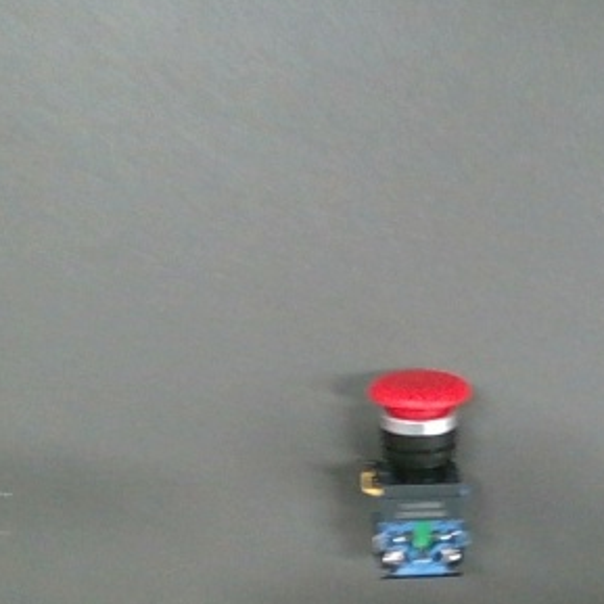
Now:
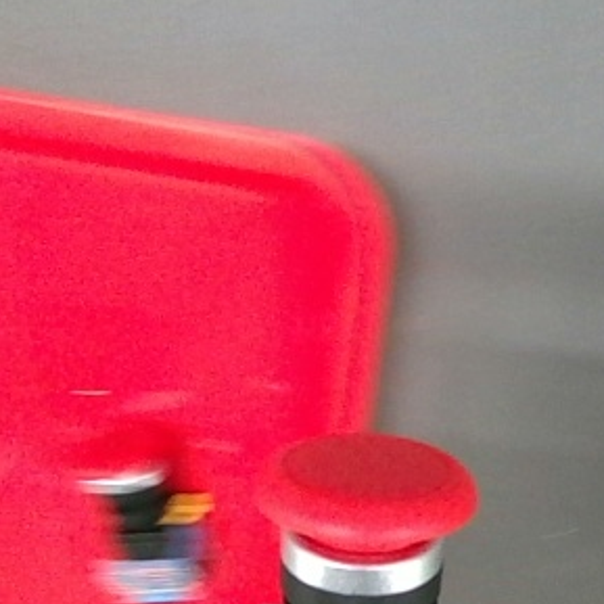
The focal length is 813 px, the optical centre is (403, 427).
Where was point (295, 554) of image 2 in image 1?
moved
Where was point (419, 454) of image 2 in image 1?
moved
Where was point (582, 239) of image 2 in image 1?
[8, 160]
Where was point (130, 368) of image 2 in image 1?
out of view
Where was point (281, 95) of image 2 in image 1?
out of view
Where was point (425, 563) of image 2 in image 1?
moved
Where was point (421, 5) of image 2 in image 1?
out of view
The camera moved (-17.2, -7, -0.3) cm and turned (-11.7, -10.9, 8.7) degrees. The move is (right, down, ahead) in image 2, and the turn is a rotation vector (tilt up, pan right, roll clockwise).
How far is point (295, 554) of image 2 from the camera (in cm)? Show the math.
Match in image 1: it moved, so can't triangulate
Depth ≈ 14.3 cm
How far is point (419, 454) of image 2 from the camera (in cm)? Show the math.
Match in image 1: it moved, so can't triangulate
Depth ≈ 15.5 cm
